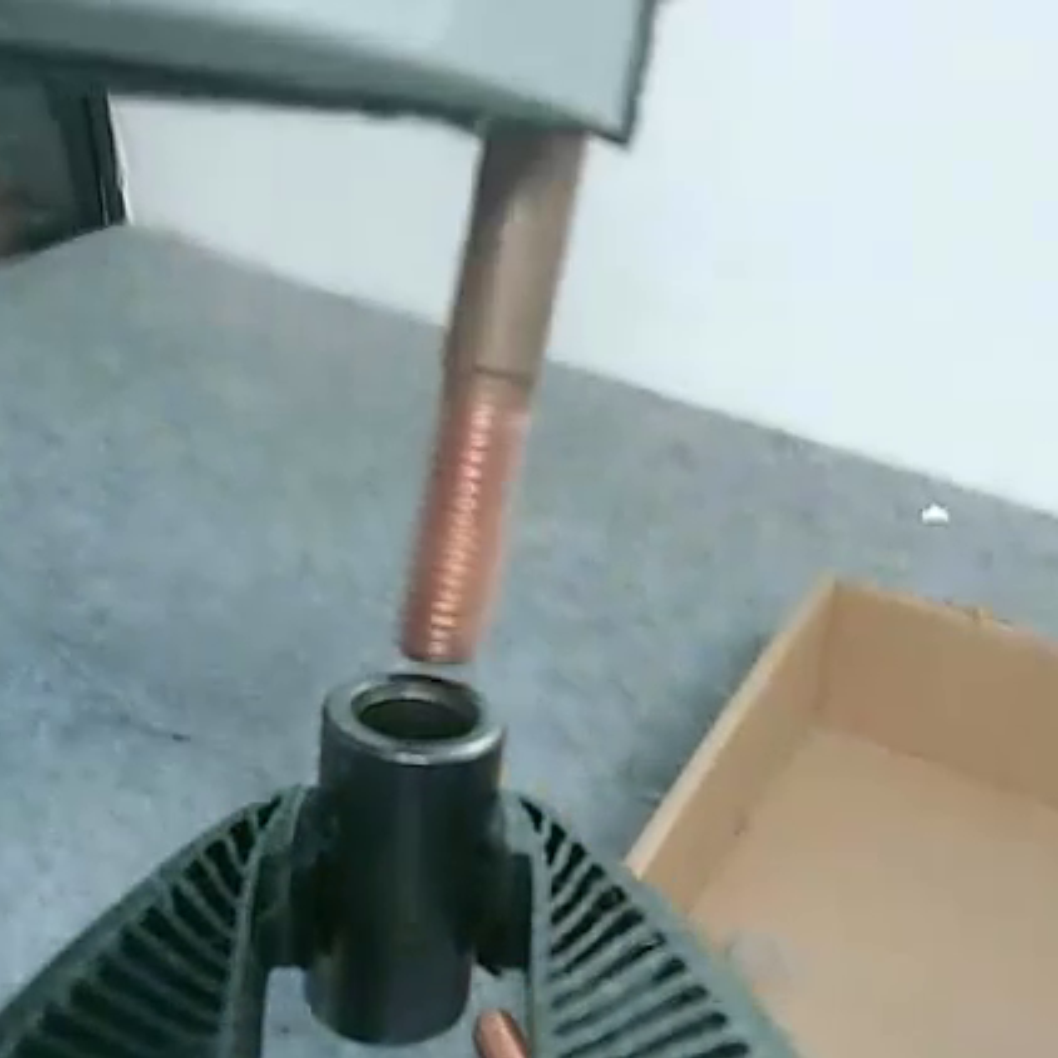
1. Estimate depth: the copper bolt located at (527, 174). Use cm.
I'd say 10.9cm.
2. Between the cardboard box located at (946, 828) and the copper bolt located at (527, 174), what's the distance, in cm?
They're about 25.0cm apart.
